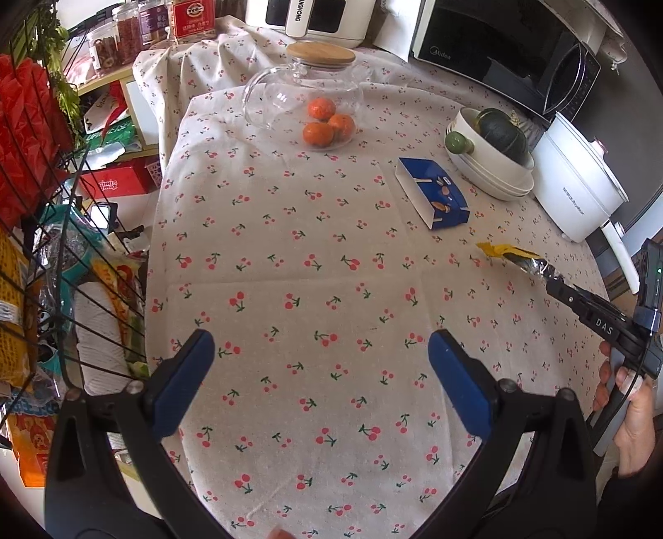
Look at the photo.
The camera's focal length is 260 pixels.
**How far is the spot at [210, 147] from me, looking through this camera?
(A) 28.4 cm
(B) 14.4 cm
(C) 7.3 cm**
(A)

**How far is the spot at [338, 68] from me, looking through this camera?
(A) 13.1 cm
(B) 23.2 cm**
(B)

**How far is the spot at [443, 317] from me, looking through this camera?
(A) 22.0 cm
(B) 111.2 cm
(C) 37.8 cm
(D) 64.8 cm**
(A)

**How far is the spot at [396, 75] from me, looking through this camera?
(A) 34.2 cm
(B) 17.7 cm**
(A)

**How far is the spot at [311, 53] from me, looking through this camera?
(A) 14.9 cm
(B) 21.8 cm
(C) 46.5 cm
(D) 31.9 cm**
(B)

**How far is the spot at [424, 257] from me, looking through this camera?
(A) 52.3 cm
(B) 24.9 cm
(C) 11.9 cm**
(B)

